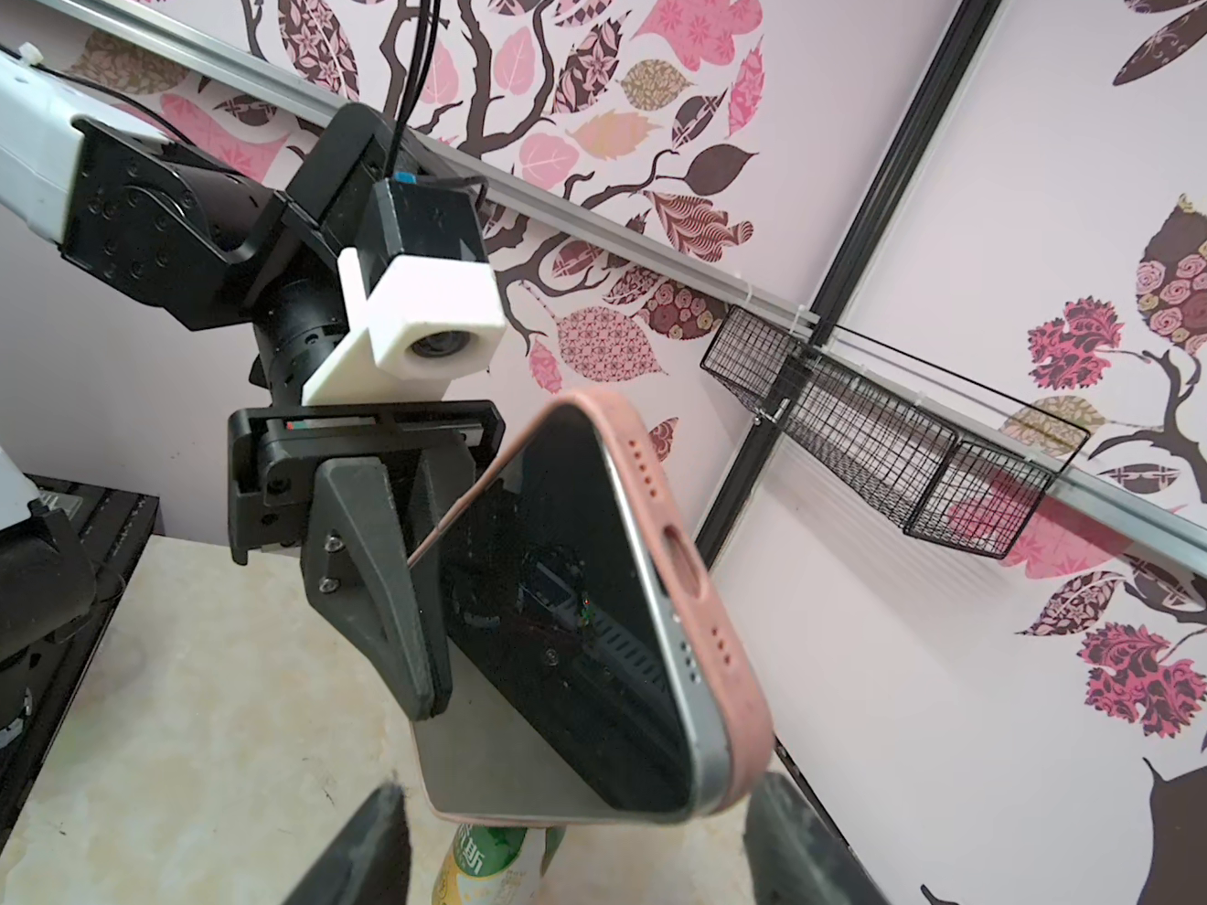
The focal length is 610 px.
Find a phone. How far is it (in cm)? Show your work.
Position in the image: (605, 709)
Endpoints: (479, 481), (627, 820)
Apparent span = √((627 - 479)² + (820 - 481)²) = 370 px
True span ≈ 7.6 cm
Distance from the camera = focal length × true span / apparent span = 610 × 7.6 / 370 = 12.5 cm
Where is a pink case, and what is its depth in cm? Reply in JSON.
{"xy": [721, 656], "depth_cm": 9.8}
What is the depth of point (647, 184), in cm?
72.5
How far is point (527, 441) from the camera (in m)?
0.131
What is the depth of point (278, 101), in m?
0.555
